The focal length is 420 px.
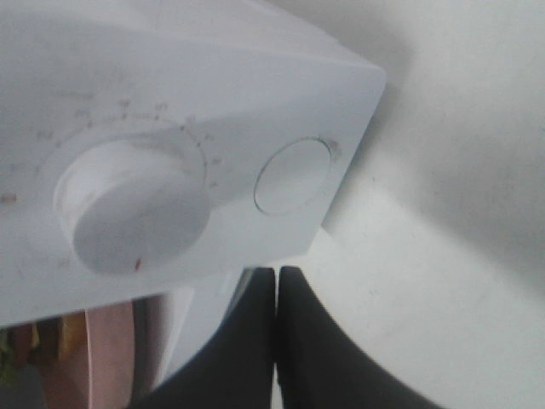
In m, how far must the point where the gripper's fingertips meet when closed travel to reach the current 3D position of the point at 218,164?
0.044

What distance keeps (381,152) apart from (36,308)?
0.457 feet

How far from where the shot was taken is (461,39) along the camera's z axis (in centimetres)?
15.3

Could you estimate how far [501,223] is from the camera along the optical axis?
14.6 centimetres

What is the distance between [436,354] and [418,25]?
0.423ft

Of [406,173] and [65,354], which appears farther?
[65,354]

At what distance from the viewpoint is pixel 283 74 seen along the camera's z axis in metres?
0.128

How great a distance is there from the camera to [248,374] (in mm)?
68

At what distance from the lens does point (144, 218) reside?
10.7cm

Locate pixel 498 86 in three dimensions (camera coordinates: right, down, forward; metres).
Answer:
(0.076, -0.034, 0.144)

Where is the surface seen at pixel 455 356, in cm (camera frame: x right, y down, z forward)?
(6.9, 6.4, 16.2)

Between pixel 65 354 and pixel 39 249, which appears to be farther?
pixel 65 354

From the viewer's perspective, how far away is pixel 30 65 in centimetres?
8.9

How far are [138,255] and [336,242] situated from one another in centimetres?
11.5

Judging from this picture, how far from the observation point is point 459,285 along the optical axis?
159mm

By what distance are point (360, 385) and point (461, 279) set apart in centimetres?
10.9

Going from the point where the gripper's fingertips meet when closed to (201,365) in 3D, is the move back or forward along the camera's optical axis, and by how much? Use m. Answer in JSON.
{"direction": "back", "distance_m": 0.049}

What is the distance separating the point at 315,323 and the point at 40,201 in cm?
7.4

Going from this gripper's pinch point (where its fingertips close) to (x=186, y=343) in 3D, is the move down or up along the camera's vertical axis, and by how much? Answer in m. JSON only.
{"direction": "down", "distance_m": 0.036}

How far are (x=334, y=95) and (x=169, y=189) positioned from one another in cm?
6.9

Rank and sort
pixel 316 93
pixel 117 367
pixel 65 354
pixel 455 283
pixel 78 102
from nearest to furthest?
pixel 78 102
pixel 316 93
pixel 455 283
pixel 117 367
pixel 65 354

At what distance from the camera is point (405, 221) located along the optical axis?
17.5 centimetres

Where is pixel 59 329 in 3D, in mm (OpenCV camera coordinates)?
(-150, 99, 302)

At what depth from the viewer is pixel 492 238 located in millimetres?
149

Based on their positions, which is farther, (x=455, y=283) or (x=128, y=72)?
(x=455, y=283)

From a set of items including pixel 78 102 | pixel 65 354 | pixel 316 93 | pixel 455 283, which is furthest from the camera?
pixel 65 354

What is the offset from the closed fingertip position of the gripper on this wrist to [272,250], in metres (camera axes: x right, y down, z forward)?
(0.000, -0.005, 0.059)
